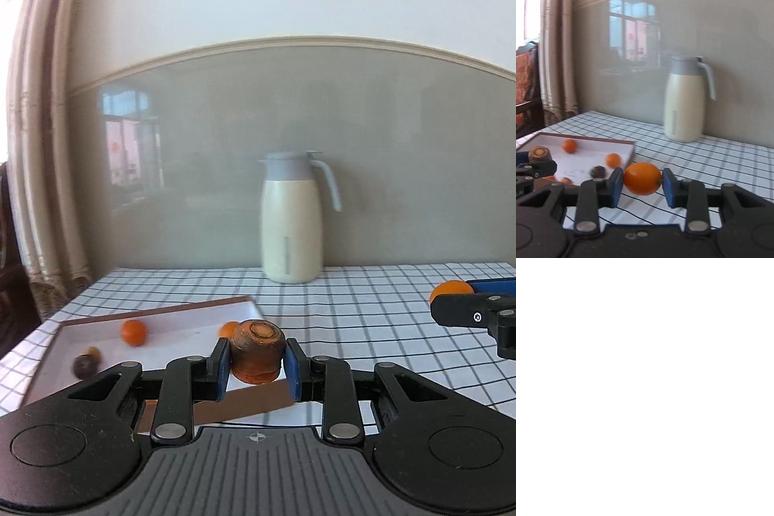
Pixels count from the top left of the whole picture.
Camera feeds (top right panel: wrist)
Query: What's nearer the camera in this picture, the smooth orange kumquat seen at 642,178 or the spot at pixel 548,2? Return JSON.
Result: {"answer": "smooth orange kumquat seen at 642,178"}
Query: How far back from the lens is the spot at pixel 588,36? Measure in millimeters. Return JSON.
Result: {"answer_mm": 828}
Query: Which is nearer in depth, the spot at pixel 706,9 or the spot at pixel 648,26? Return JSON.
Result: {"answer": "spot at pixel 706,9"}
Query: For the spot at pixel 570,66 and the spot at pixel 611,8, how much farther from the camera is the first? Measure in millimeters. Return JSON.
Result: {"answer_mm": 148}
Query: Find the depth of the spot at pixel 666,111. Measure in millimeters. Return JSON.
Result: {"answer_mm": 621}
